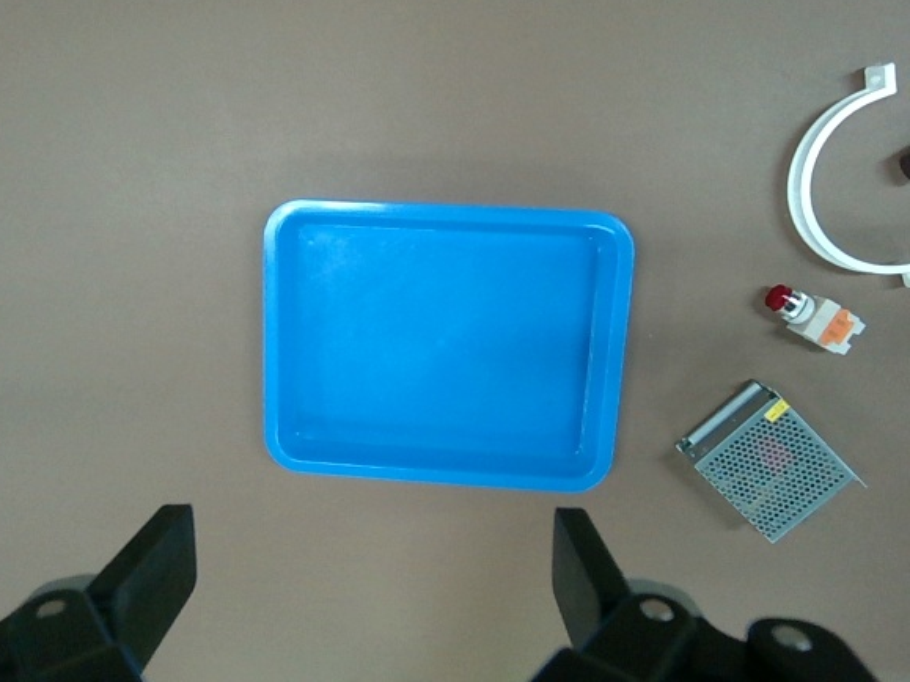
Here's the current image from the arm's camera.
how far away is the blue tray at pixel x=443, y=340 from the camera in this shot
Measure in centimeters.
59.3
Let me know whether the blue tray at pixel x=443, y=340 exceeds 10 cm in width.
yes
